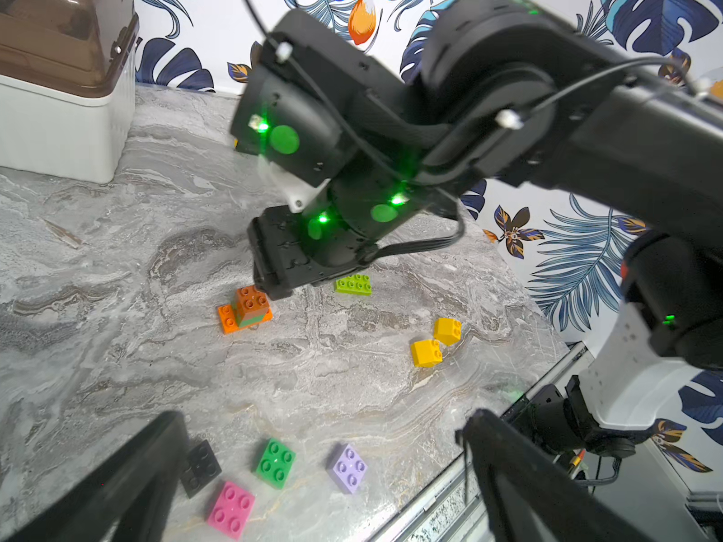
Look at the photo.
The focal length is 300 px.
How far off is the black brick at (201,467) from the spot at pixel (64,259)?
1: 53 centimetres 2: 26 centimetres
2
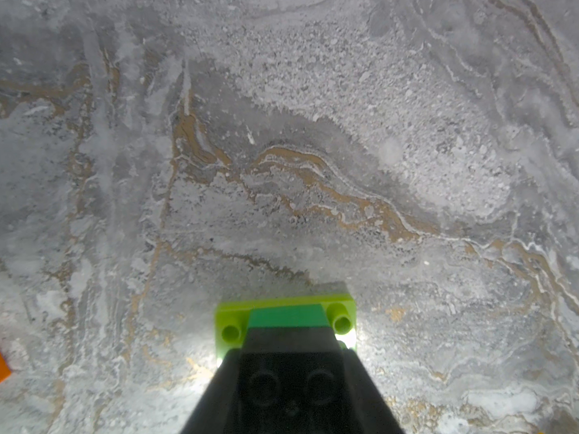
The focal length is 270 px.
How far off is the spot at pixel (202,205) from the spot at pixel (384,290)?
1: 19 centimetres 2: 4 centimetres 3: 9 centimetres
3
